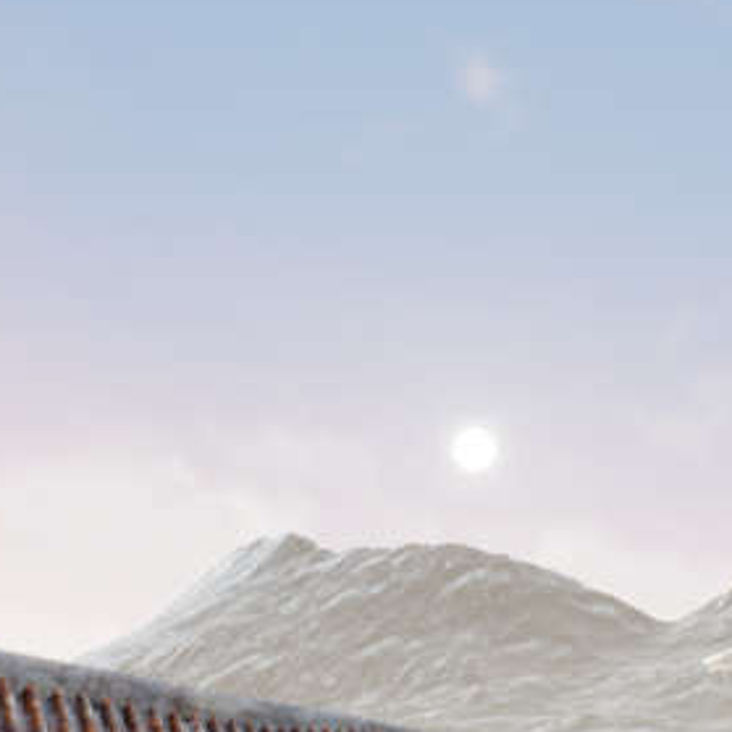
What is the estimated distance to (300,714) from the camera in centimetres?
769

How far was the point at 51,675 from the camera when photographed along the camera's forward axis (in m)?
6.10

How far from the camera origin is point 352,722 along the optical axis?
8.16 meters

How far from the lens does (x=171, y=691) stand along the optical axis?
22.2ft
